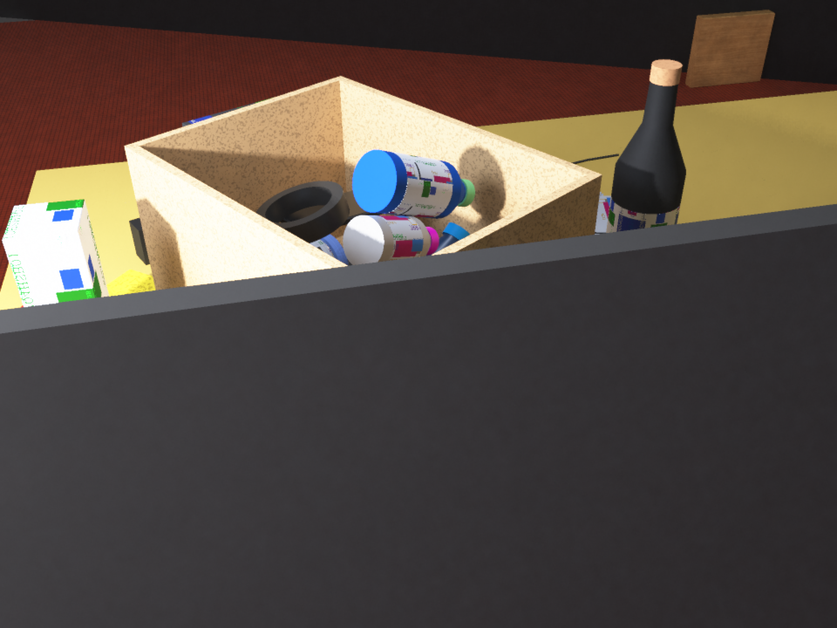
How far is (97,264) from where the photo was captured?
876 millimetres

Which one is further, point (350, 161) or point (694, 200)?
point (694, 200)

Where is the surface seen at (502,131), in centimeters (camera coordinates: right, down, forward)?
(14.5, -31.5, 149.4)

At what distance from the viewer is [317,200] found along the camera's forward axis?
3.199ft

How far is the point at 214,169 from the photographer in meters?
1.001

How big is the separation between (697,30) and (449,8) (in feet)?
3.922

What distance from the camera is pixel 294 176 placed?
1.090 m

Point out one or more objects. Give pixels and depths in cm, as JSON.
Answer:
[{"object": "bottle", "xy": [409, 185], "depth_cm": 83.4}]

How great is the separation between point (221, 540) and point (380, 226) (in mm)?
393

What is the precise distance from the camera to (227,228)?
824 mm

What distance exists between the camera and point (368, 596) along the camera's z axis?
552 millimetres

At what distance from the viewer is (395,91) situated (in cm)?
398.2

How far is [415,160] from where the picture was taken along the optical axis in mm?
854

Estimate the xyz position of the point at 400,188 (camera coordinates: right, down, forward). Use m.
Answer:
(-0.017, -0.120, 0.827)

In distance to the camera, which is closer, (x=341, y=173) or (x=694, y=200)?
(x=341, y=173)

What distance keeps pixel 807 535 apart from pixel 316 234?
0.537 metres

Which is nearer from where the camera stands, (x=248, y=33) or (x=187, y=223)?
(x=187, y=223)

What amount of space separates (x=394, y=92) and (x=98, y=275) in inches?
128.08
